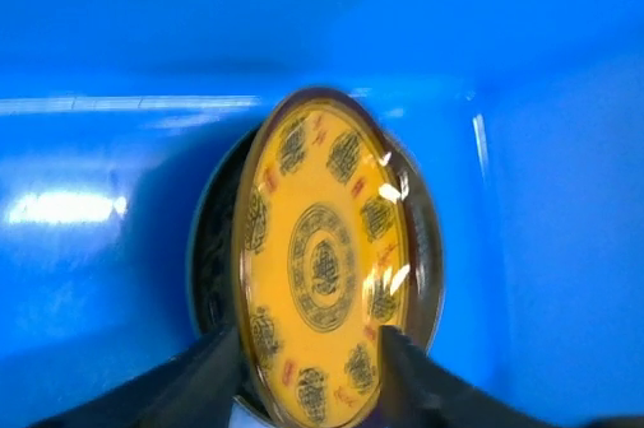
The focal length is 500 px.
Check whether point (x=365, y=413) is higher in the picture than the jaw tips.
No.
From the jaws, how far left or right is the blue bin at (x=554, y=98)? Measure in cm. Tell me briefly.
That's 13.4 centimeters to the right.
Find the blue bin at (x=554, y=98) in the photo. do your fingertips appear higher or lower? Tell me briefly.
The fingertips are lower in the photo.
